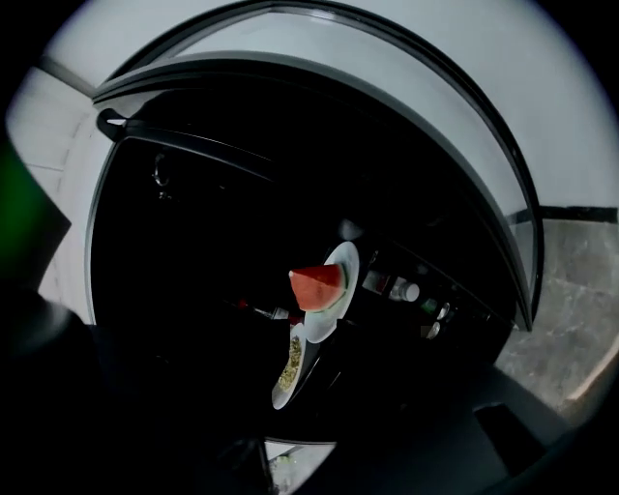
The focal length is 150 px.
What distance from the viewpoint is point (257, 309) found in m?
0.375

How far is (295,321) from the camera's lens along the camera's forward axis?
0.375 m

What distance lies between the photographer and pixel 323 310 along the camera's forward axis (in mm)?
193

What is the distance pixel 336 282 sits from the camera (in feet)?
0.559

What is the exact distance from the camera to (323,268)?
191mm

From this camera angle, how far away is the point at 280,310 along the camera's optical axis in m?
0.383

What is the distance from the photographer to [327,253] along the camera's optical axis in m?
0.415

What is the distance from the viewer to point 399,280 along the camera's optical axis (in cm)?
29.2

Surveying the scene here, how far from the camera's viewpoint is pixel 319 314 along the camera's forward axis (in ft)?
0.653

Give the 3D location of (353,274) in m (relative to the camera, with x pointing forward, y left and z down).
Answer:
(0.158, -0.048, 0.029)
